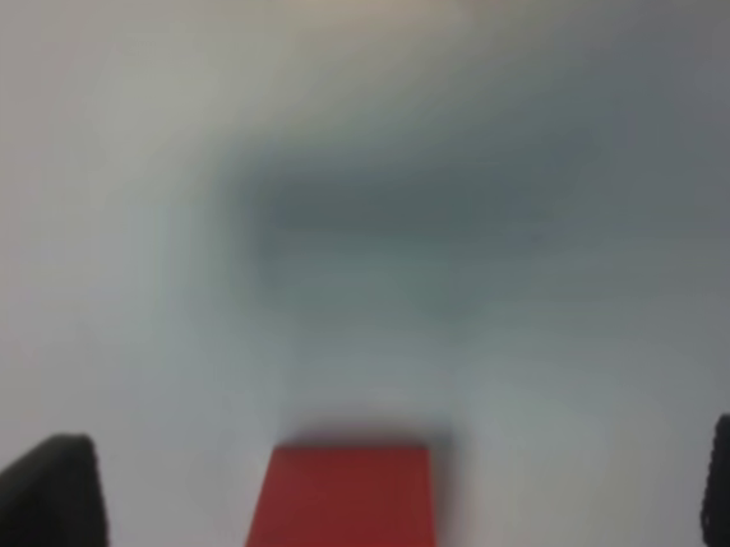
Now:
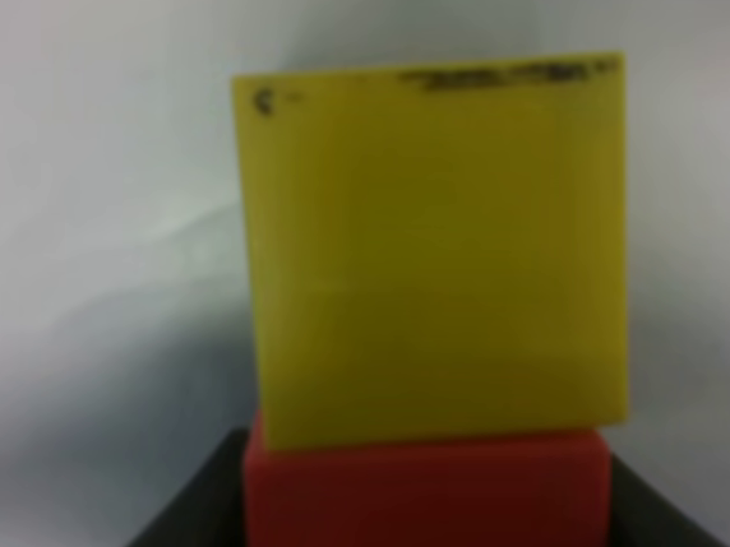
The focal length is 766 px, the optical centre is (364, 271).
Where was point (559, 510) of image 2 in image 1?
out of view
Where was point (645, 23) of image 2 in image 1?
out of view
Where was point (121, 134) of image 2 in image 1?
out of view
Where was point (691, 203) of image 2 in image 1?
out of view
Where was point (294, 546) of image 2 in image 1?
out of view
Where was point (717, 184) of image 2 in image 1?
out of view
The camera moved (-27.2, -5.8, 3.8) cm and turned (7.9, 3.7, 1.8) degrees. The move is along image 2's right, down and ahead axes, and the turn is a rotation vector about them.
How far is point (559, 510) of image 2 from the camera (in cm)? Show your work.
Match in image 1: out of view, so can't triangulate
Depth by eye ~ 9.4 cm
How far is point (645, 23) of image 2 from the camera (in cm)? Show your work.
Match in image 1: out of view, so can't triangulate
Depth by eye ~ 11.0 cm
